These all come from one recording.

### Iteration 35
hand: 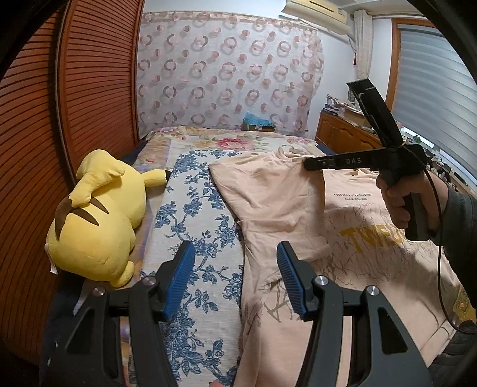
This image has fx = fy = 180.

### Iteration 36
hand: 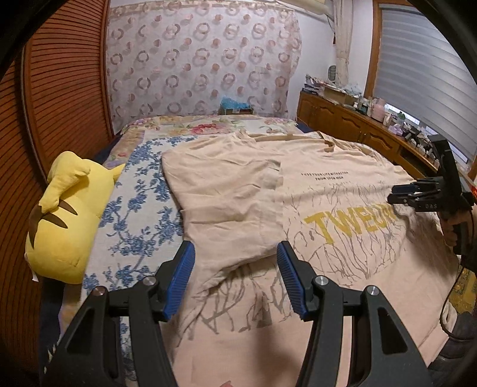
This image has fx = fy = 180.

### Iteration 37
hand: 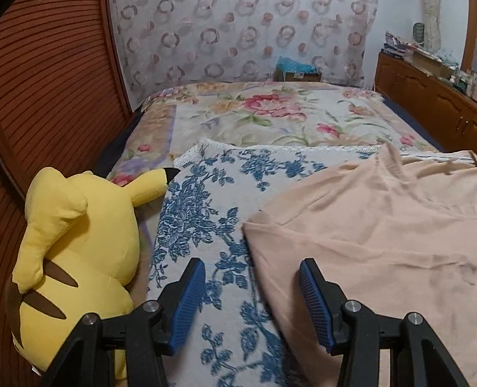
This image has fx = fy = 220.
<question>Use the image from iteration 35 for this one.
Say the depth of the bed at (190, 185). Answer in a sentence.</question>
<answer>The z-distance from the camera to the bed at (190, 185) is 28.7 cm.</answer>

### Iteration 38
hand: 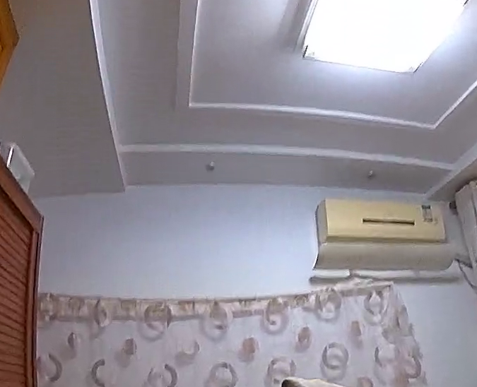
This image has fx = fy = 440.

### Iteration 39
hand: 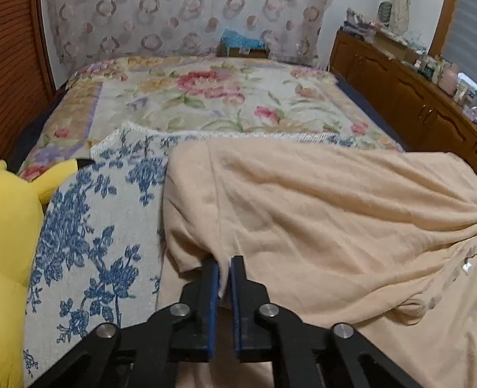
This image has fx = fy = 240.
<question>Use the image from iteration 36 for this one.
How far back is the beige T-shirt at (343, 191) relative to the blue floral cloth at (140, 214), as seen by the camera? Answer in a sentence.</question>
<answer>From the viewpoint, the beige T-shirt at (343, 191) is farther than the blue floral cloth at (140, 214) by approximately 5.8 cm.</answer>

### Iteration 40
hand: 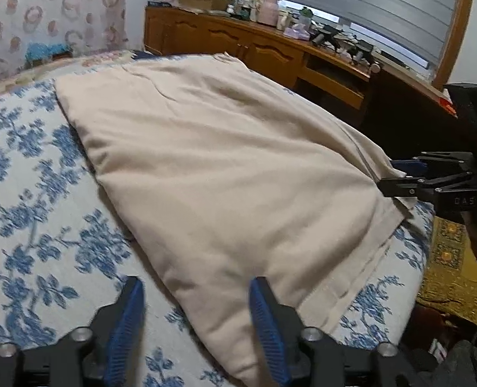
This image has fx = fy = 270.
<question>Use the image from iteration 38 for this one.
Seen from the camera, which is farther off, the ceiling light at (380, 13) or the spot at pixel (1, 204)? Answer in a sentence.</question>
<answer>Between the ceiling light at (380, 13) and the spot at pixel (1, 204), the greater distance from the camera belongs to the ceiling light at (380, 13).</answer>
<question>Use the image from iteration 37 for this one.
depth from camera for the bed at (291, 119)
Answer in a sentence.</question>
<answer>Along the camera's viewing axis, the bed at (291, 119) is 84.3 cm out.</answer>
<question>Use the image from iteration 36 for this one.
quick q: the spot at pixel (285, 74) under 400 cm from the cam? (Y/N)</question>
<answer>Y</answer>
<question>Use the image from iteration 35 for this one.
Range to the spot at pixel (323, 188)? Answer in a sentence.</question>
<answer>Measured from the camera, the spot at pixel (323, 188) is 24.5 cm away.</answer>
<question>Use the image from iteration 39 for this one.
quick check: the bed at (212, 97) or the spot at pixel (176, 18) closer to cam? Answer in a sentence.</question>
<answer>Comparing the bed at (212, 97) and the spot at pixel (176, 18), the smaller distance from the camera belongs to the bed at (212, 97).</answer>
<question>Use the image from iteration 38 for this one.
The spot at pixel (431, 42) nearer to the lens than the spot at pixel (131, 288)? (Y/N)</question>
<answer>Y</answer>
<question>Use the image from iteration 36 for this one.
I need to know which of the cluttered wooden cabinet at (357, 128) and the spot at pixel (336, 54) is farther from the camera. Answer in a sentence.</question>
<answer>Comparing how far the cluttered wooden cabinet at (357, 128) and the spot at pixel (336, 54) are from the camera, the farther is the spot at pixel (336, 54).</answer>
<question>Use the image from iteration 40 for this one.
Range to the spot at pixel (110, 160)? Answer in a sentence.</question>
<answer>The camera sees the spot at pixel (110, 160) at a depth of 15.8 cm.</answer>
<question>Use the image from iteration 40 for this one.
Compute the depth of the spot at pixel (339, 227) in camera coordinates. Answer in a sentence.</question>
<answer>From the look of it, the spot at pixel (339, 227) is 16.5 cm from the camera.</answer>
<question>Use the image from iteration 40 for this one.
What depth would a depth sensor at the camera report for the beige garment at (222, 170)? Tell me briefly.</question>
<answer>The depth of the beige garment at (222, 170) is 17.0 cm.</answer>
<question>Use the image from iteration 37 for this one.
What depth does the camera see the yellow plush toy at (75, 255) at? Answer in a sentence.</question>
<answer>The camera sees the yellow plush toy at (75, 255) at a depth of 26.7 cm.</answer>
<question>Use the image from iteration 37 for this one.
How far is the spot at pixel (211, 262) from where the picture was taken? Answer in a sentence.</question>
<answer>The picture puts the spot at pixel (211, 262) at a depth of 14.1 cm.</answer>
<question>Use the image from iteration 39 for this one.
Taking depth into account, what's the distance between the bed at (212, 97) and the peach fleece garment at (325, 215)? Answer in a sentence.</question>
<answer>The bed at (212, 97) and the peach fleece garment at (325, 215) are 76.2 cm apart.</answer>
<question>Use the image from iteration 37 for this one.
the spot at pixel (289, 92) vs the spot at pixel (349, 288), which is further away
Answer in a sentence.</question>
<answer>Measured from the camera, the farther of the spot at pixel (289, 92) and the spot at pixel (349, 288) is the spot at pixel (289, 92).</answer>
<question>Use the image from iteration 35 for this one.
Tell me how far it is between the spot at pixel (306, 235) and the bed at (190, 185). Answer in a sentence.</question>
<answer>The straight-line distance between the spot at pixel (306, 235) and the bed at (190, 185) is 18.8 cm.</answer>
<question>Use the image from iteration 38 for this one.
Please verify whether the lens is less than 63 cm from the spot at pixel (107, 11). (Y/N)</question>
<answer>N</answer>
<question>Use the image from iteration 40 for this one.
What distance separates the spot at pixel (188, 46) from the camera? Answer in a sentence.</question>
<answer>The z-distance from the camera to the spot at pixel (188, 46) is 167.3 cm.</answer>
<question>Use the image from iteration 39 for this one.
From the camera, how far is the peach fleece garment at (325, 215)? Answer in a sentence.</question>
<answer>The peach fleece garment at (325, 215) is at a depth of 16.3 cm.</answer>
